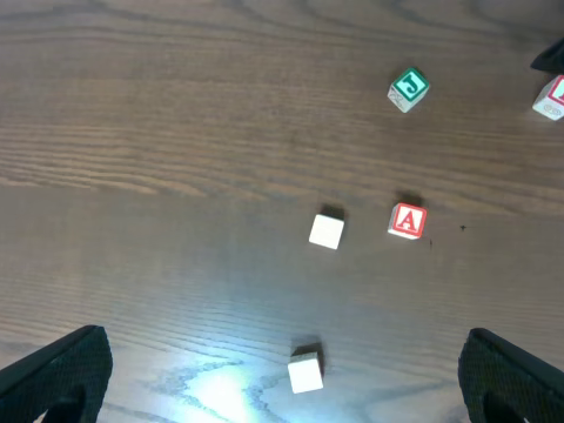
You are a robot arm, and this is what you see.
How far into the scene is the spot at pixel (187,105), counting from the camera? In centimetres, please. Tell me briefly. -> Its depth is about 46.7 centimetres.
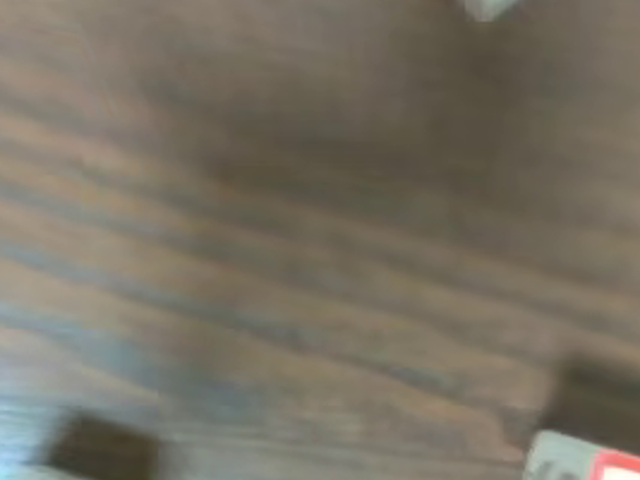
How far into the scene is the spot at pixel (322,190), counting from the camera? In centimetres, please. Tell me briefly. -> Its depth is about 19.1 centimetres.
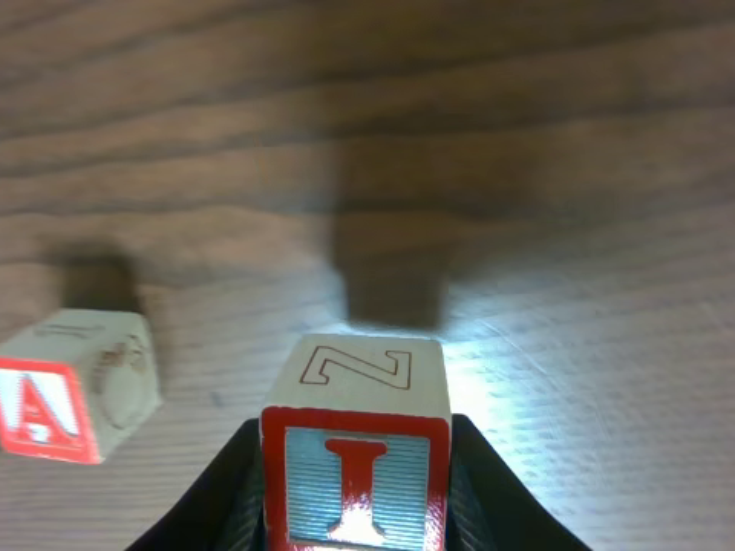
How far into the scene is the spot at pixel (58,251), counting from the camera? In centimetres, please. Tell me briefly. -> Its depth is about 14.1 centimetres.
